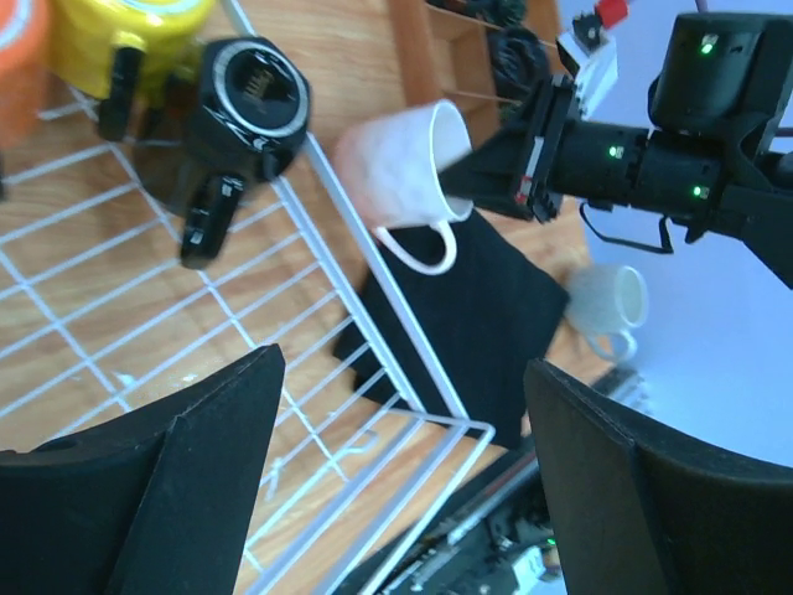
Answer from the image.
- the rack at 399,376 forward distance from tips along the gripper's pointing direction (cm): 13
- distance from fingertips to the black cloth at 483,311 (cm): 38
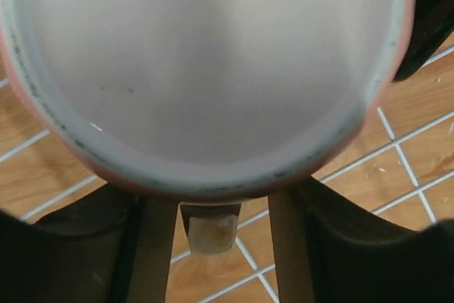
- distance from fingertips to the pale pink cup at 200,10 (cm): 8
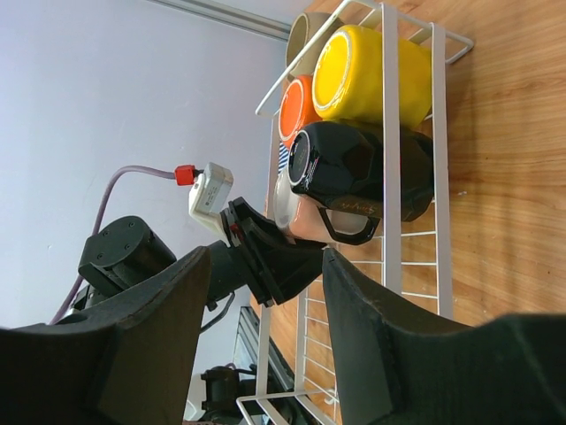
- distance from fingertips to the pink cup at 301,216 (cm): 19
